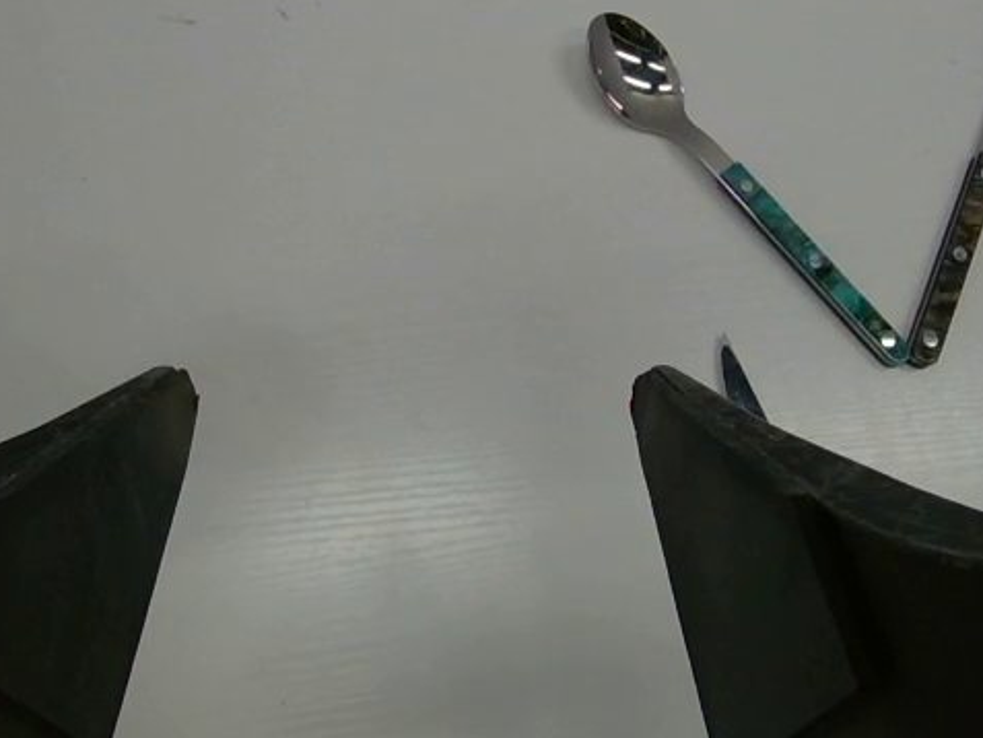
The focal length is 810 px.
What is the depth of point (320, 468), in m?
0.35
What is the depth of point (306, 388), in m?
0.36
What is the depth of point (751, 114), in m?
0.40
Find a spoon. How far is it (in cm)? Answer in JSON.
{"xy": [635, 71], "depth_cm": 38.5}
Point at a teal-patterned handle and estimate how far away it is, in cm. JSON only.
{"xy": [763, 209], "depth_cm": 37.0}
